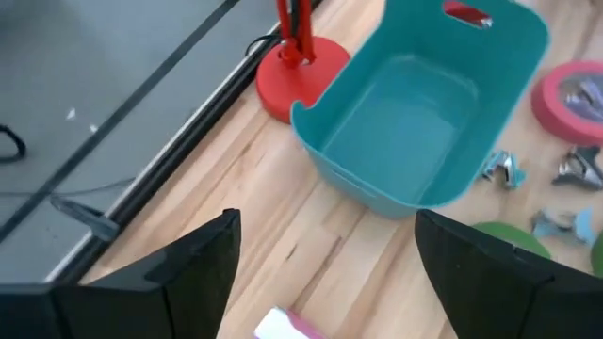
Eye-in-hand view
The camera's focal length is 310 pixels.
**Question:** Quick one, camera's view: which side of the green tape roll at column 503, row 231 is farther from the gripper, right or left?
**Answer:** right

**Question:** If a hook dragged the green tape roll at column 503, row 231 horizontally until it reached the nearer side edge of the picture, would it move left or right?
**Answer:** right

